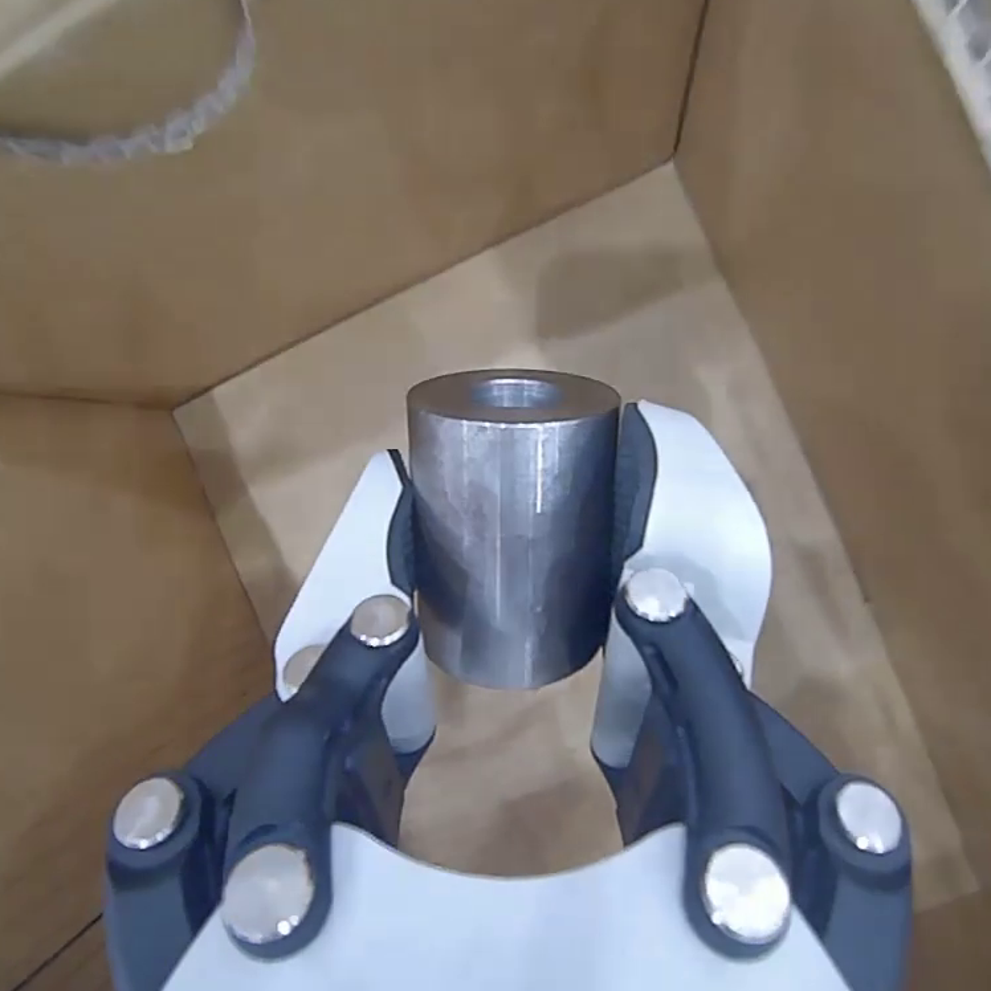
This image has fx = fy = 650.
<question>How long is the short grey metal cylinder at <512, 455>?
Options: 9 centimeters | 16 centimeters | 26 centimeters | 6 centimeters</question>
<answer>6 centimeters</answer>
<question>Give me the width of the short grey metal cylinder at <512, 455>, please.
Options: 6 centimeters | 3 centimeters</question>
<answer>3 centimeters</answer>
